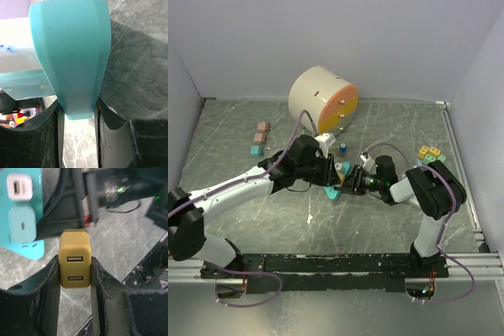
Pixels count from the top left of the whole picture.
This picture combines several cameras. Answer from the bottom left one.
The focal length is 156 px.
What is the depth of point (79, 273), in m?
0.124
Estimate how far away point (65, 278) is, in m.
0.124
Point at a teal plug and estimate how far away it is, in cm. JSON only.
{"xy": [22, 223], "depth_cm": 17.8}
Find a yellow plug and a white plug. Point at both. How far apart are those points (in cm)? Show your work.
Yellow plug: pixel (75, 249), depth ≈ 12.1 cm
White plug: pixel (19, 187), depth ≈ 16.8 cm
Difference in the image plane ≈ 9.1 cm
Depth difference = 16.8 − 12.1 = 4.7 cm
Distance = √(difference in the image plane² + depth difference²) = √(9.1² + 4.7²) = 10.2 cm
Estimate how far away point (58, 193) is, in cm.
19.9
